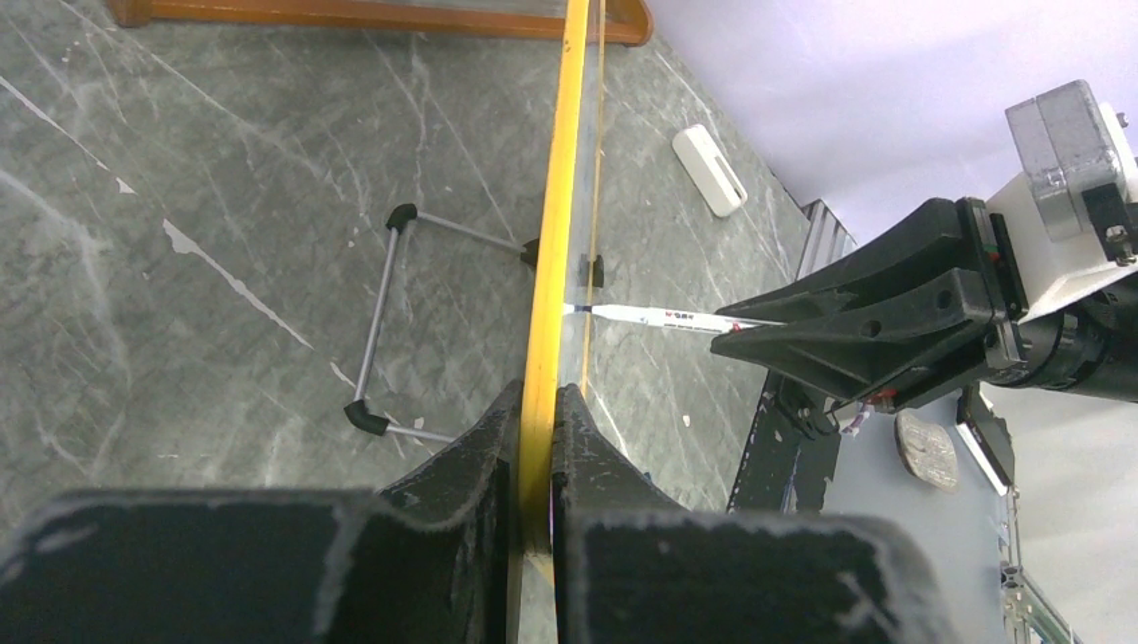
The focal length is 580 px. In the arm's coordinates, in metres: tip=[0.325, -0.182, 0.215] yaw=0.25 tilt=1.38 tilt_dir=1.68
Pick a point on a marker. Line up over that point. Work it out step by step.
Marker: at (725, 322)
Where the gripper would land: (323, 496)
Gap right in the image ≈ 0.145 m
Gap up in the image ≈ 0.083 m
Image right, in the arm's axes = (cos(yaw), sin(yaw)) = (cos(0.25), sin(0.25)) = (0.969, 0.247)
Image up, in the arm's axes = (-sin(yaw), cos(yaw)) = (-0.247, 0.969)
Move = gap right · image right + gap up · image up = 0.145 · (0.969, 0.247) + 0.083 · (-0.247, 0.969) = (0.120, 0.116) m
New position = tip + move = (0.325, -0.182) + (0.120, 0.116) = (0.445, -0.066) m
Length of the move = √(0.120² + 0.116²) = 0.167 m
Lined up already (within 0.02 m)? 0.167 ≥ 0.02, so no
